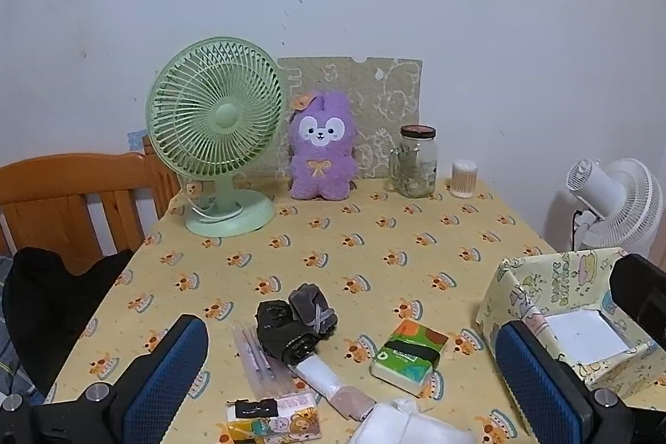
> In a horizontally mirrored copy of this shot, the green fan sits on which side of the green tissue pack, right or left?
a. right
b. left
a.
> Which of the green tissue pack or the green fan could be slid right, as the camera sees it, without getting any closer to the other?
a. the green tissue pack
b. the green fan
a.
